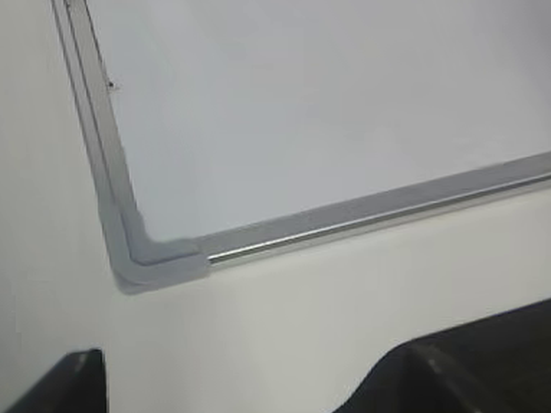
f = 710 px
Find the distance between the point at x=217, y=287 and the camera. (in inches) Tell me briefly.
Estimated at 14.2 inches.
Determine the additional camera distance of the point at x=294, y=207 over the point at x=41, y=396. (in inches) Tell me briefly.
About 11.1 inches.
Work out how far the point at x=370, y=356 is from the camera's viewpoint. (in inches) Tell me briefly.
14.1 inches.
